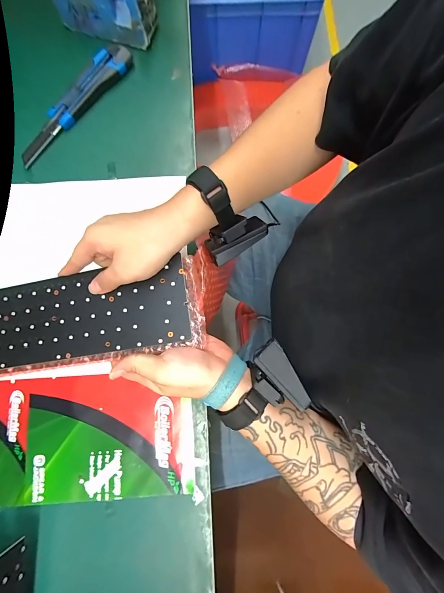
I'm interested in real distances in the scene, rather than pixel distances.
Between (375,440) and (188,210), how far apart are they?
0.249 metres

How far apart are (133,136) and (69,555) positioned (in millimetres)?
515

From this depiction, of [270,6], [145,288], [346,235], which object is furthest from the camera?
[270,6]

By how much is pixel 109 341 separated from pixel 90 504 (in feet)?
0.604

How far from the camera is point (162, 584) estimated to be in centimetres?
31.5

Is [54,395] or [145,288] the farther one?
[54,395]

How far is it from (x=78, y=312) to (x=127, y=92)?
12.84 inches

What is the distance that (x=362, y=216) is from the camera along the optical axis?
0.708 ft

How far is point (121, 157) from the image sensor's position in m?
0.404

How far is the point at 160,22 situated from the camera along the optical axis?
43.6 cm

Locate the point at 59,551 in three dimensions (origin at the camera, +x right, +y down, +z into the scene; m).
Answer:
(-0.177, 0.277, 0.321)

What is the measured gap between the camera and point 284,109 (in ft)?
0.956

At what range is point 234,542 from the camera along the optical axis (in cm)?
60.8

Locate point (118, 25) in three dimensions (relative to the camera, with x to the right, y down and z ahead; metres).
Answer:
(-0.144, -0.376, 0.408)

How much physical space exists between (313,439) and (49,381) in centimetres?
30.7

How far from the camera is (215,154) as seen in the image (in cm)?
113.1

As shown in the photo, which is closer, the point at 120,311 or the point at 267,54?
the point at 120,311

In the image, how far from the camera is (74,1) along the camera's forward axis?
1.295 ft

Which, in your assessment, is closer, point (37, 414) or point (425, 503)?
point (425, 503)

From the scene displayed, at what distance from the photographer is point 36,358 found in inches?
13.02

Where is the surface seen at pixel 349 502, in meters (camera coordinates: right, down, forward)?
(0.125, 0.201, 0.289)

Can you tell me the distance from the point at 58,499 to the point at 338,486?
303mm

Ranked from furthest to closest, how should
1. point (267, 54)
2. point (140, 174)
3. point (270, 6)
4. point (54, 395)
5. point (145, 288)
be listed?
point (267, 54)
point (270, 6)
point (140, 174)
point (54, 395)
point (145, 288)
